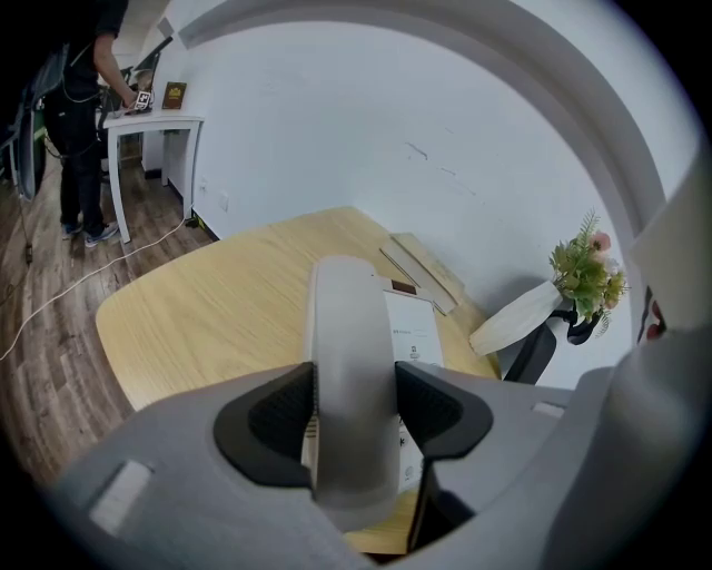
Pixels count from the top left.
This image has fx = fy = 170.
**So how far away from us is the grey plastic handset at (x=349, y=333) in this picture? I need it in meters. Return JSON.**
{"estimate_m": 0.090}

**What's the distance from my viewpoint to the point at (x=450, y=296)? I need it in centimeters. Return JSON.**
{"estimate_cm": 33.3}

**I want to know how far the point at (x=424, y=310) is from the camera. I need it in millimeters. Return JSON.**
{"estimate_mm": 189}

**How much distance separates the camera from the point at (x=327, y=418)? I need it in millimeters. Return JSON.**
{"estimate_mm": 69}

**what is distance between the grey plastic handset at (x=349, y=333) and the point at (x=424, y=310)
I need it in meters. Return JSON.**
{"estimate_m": 0.129}

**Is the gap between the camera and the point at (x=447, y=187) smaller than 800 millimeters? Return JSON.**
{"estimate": true}

